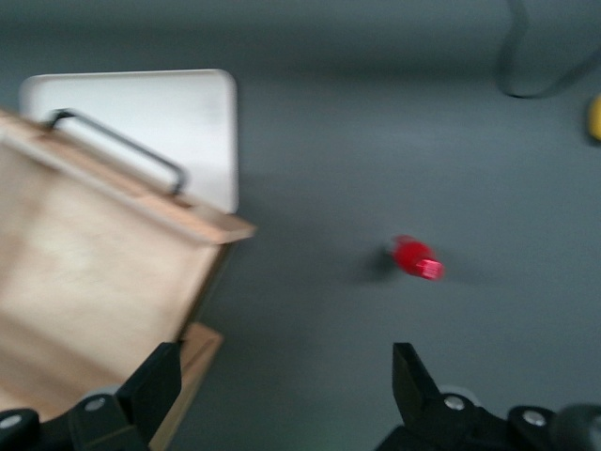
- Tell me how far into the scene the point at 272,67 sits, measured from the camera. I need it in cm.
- 63.3 centimeters
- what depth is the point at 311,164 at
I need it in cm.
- 64.7 centimeters
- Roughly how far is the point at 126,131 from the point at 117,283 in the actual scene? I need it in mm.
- 336 millimeters
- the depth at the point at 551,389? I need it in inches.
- 26.2 inches
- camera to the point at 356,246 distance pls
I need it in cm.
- 65.7 centimeters
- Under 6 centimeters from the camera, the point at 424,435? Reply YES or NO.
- NO
